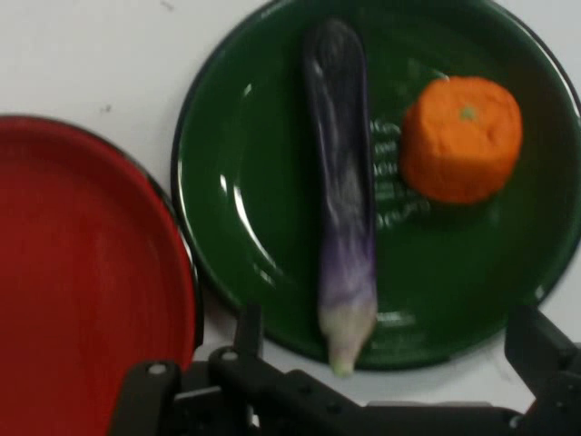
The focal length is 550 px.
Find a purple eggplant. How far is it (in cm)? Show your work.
Pixel: (343, 200)
Endpoints: (331, 18), (352, 371)
Size in pixels = √((352 - 331)² + (371 - 18)²) = 354 px
Actual size ≈ 19.3 cm
Depth = focal length · actual size / size in pixels = 550 · 19.3 / 354 = 30.0 cm
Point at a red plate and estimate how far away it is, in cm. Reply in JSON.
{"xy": [82, 291], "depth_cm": 32.1}
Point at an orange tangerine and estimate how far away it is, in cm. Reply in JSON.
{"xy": [462, 137], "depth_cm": 26.9}
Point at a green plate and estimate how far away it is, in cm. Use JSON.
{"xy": [246, 228], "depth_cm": 31.6}
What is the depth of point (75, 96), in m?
0.353
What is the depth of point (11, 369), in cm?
31.4
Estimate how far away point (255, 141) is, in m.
0.328
